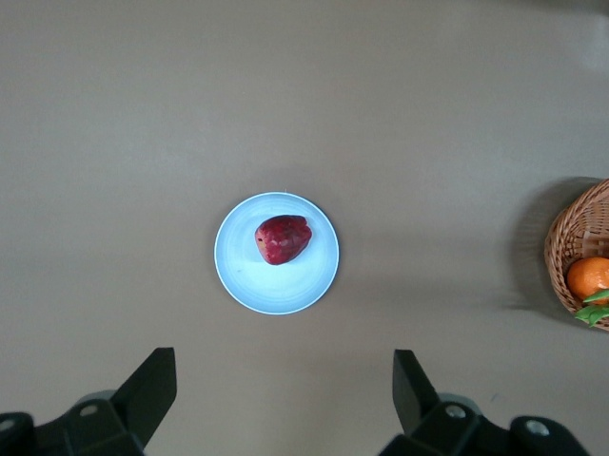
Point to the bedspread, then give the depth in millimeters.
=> Not in this picture
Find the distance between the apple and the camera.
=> 524 mm
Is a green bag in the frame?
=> No
